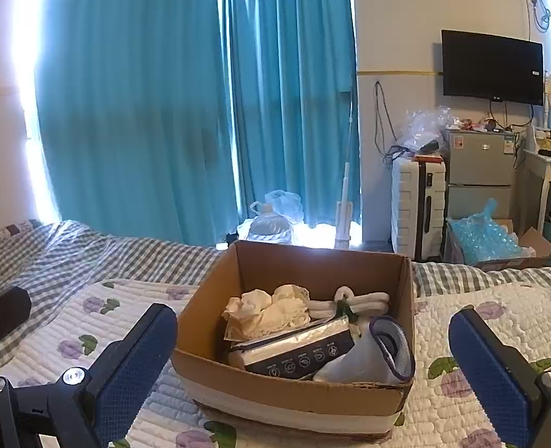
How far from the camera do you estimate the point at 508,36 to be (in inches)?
56.40

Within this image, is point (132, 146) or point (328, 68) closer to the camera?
point (132, 146)

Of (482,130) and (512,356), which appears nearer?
(512,356)

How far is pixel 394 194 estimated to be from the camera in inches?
73.11

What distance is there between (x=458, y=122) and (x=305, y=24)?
121.4 centimetres

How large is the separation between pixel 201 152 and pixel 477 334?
202.6cm

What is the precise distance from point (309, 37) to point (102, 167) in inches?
62.03

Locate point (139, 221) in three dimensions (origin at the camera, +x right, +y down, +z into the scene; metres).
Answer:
(-0.664, -0.010, 1.493)

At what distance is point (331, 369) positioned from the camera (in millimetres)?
272

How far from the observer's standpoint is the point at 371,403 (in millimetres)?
229

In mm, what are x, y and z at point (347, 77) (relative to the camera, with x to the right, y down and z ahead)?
(469, -995, 2025)

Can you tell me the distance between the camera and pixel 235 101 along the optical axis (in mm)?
2223

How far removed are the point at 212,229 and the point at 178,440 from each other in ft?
6.231

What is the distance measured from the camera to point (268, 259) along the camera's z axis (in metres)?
0.415

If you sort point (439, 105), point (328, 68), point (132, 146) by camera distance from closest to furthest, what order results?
point (132, 146), point (439, 105), point (328, 68)

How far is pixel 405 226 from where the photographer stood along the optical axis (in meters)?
1.731

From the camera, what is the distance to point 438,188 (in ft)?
5.212

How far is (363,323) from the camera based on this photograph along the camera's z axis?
1.173 feet

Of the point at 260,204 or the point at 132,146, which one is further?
the point at 260,204

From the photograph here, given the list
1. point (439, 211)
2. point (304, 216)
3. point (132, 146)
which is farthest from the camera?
point (304, 216)

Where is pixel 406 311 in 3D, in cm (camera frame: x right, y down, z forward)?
(13.3, 9.2, 30.9)

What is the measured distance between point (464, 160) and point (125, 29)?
185.6cm

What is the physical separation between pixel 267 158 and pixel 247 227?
2.388ft
